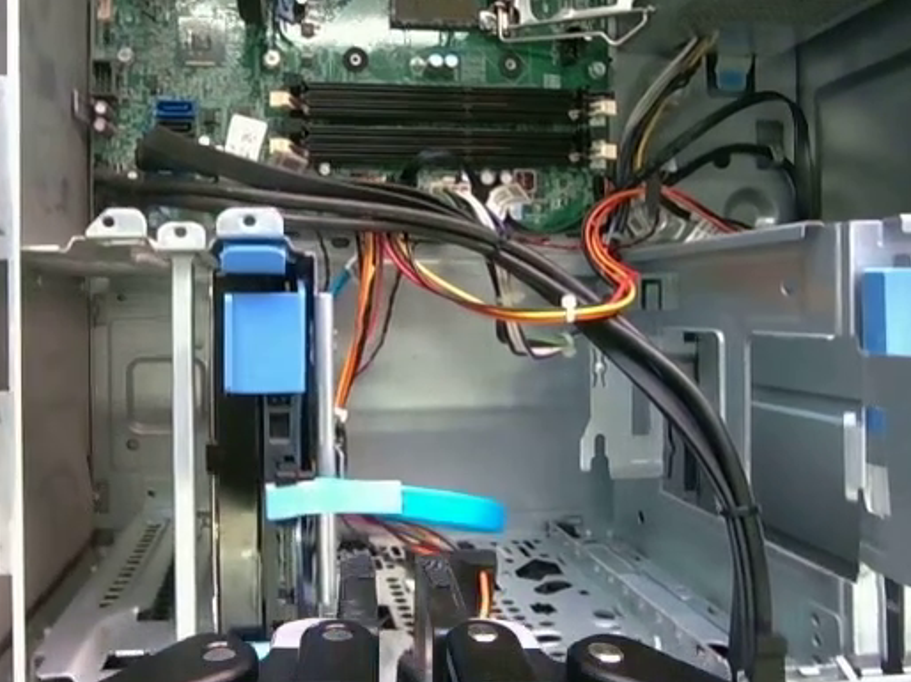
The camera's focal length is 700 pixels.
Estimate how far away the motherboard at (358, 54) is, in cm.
33.0
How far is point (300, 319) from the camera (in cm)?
18.6
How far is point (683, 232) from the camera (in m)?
0.33
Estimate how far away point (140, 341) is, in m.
0.33
